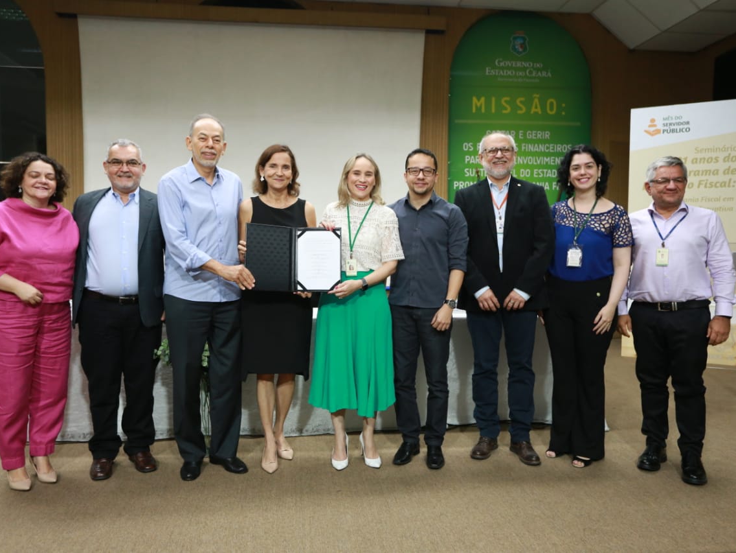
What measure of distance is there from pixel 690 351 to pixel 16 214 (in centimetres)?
333

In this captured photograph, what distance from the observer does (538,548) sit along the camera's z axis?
2058 millimetres

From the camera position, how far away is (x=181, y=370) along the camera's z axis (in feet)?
8.58

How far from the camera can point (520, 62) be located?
260 inches

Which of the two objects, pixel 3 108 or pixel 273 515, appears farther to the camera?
pixel 3 108

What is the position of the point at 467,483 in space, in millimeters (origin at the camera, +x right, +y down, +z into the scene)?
(488, 1023, 2625)

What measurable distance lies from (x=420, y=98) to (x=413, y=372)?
4.34 meters

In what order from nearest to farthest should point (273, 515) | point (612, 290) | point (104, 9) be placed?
point (273, 515) < point (612, 290) < point (104, 9)

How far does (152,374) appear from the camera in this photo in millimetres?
2727

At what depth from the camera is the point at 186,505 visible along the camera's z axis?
2.35 metres

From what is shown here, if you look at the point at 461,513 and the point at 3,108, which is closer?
the point at 461,513

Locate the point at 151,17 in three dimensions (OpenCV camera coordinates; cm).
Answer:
(-236, -282, 573)

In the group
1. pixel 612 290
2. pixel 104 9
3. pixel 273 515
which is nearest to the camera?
pixel 273 515

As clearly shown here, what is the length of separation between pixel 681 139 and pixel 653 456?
367 cm

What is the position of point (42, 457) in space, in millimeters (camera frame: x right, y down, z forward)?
(-1604, 890, 2579)

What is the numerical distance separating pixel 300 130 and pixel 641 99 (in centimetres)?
441

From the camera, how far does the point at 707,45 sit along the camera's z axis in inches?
266

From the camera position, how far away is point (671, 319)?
269 cm

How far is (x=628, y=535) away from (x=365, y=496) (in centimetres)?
111

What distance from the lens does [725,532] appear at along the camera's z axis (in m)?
2.20

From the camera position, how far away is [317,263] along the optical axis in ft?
8.24

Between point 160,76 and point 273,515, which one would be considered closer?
point 273,515

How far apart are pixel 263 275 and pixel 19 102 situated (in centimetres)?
511
